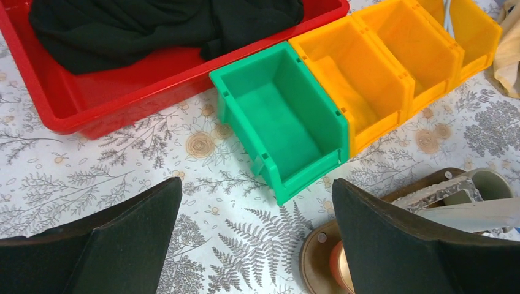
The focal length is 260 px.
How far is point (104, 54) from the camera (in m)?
0.353
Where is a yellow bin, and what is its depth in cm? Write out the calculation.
Pixel: (367, 82)
Edge pixels: (330, 23), (389, 131)
Apparent span = sqrt((389 - 330)^2 + (131 - 23)^2) = 123 px
True span ≈ 18.0 cm
Distance = focal length * true span / apparent span = 260 * 18.0 / 123 = 38.0 cm
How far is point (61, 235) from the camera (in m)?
0.070
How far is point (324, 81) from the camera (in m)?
0.343
